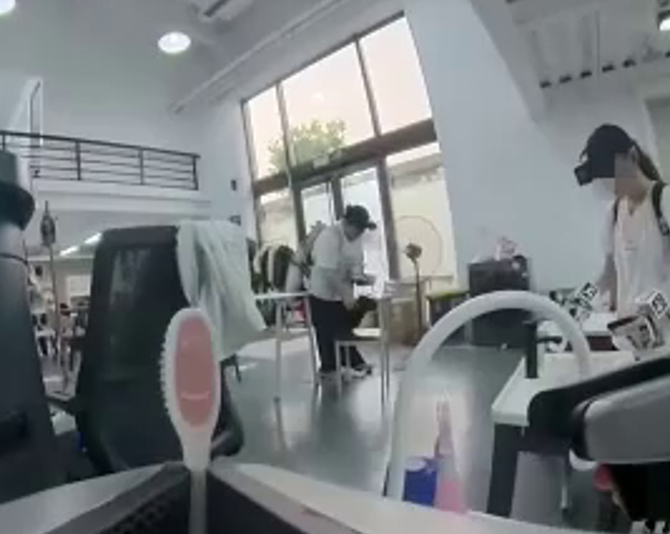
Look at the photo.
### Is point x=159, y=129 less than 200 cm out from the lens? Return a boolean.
False

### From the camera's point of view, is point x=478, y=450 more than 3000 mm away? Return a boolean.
False

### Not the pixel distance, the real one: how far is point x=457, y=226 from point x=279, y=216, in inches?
It's about 109.5 in.

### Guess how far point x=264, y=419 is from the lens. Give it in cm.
The depth is 231.0 cm.

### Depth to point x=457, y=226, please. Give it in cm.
Roughly 463.5 cm from the viewpoint.

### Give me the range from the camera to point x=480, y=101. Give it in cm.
440.2 cm from the camera.

